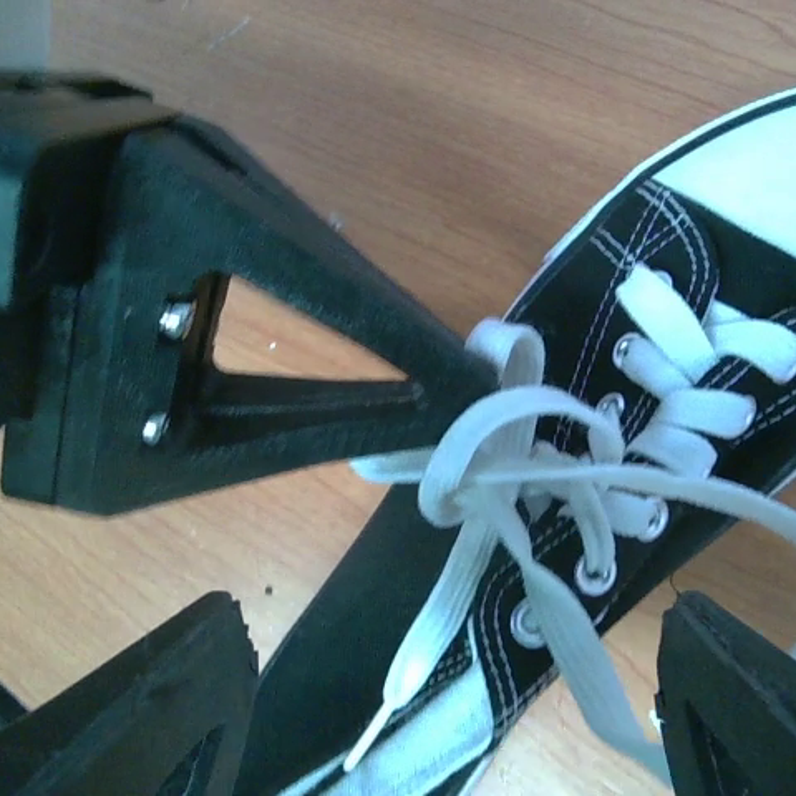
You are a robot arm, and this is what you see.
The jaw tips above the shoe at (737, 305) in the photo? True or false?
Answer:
False.
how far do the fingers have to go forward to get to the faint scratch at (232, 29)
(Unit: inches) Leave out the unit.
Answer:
9.0
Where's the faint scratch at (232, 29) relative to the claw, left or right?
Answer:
left
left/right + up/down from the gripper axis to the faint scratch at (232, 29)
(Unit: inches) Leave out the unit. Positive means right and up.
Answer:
(-3.6, 3.7)
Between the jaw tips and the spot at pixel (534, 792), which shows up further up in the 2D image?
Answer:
The jaw tips.
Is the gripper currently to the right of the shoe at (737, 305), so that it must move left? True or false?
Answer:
False.
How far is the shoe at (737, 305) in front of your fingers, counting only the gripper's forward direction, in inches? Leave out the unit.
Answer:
3.1
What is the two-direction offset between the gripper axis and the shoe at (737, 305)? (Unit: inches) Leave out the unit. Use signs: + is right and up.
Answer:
(2.7, 0.9)
